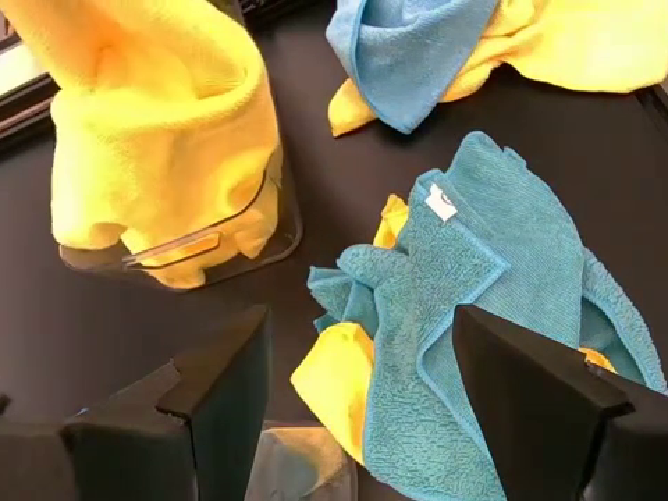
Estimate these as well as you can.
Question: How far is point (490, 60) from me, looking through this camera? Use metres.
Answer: 0.372m

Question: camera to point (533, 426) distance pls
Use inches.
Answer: 2.9in

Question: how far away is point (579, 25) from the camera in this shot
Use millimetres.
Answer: 362mm

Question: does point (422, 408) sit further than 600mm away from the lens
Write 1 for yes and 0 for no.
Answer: 0

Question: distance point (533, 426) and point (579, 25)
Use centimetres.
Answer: 39.1cm

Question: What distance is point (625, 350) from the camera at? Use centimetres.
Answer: 27.4cm

